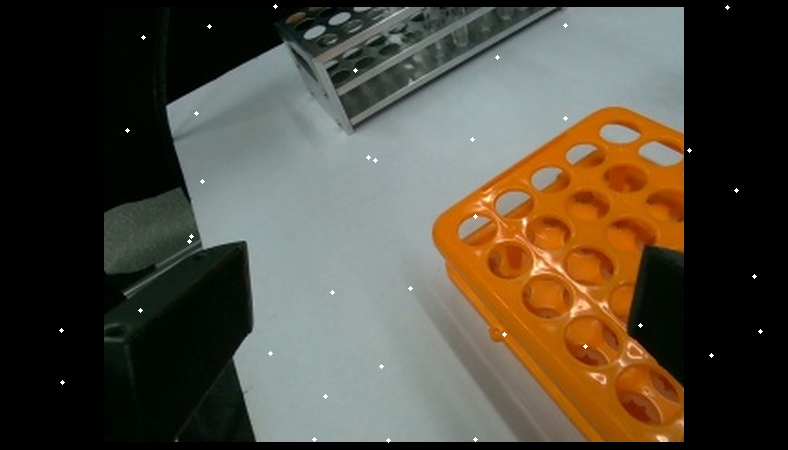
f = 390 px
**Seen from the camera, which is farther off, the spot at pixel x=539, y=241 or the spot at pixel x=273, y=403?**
spot at pixel x=273, y=403

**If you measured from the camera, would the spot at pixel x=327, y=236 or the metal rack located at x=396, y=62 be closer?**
spot at pixel x=327, y=236

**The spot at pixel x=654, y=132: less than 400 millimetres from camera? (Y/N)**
Y

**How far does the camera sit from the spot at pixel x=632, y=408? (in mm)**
125

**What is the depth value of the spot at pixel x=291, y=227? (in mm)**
292

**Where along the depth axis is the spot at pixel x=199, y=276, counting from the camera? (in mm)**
75

